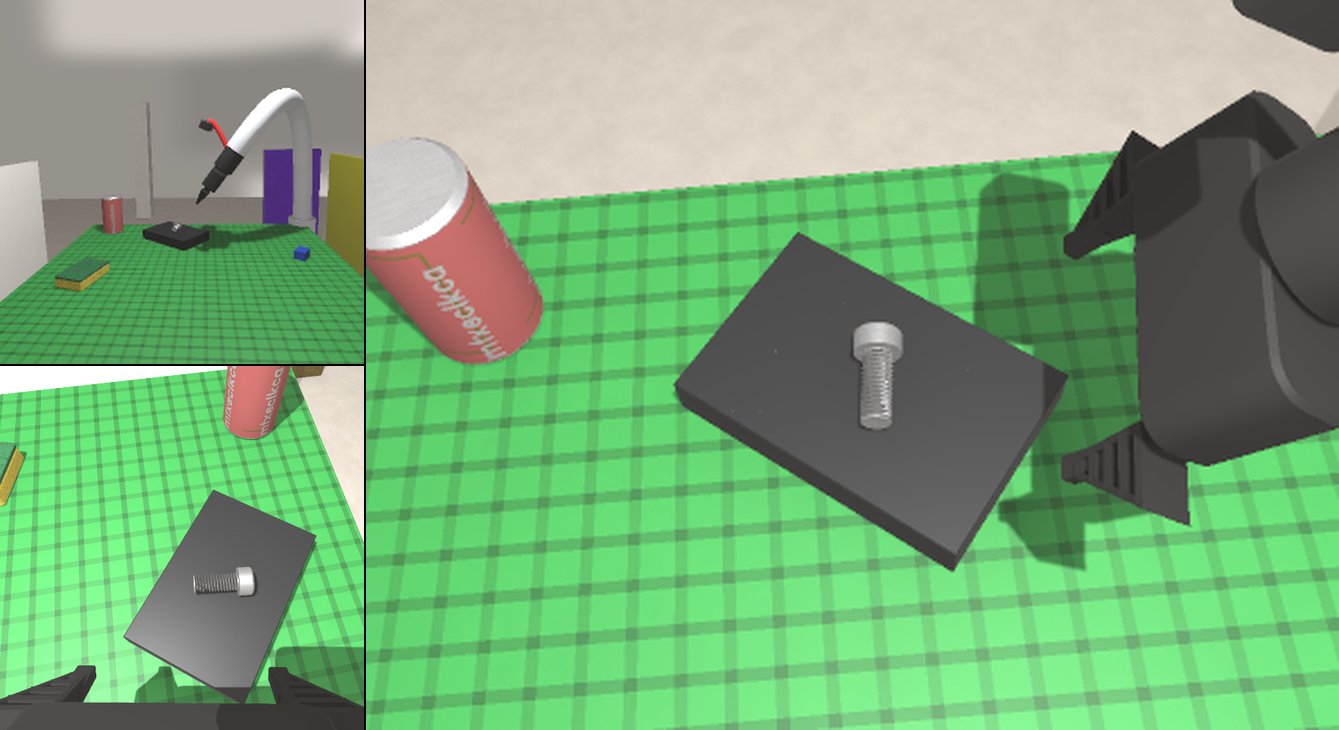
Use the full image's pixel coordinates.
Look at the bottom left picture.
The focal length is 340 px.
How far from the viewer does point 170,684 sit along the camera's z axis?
0.995ft

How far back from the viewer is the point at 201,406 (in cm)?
44.1

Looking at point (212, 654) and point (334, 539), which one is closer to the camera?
point (212, 654)

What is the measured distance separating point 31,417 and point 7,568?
0.20 m

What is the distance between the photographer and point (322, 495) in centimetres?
37.7

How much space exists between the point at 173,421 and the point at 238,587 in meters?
0.25

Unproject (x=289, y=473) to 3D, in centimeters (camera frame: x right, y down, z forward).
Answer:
(12.7, -8.7, 39.2)

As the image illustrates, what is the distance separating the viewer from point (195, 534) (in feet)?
1.09

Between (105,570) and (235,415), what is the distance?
22.8cm

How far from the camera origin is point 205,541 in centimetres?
32.8

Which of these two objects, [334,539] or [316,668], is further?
[334,539]

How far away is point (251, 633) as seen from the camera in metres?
0.29

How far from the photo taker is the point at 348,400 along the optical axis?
1539 millimetres

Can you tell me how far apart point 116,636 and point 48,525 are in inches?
5.73

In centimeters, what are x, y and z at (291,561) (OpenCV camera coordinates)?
(10.4, 1.3, 31.5)

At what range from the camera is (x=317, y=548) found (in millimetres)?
351
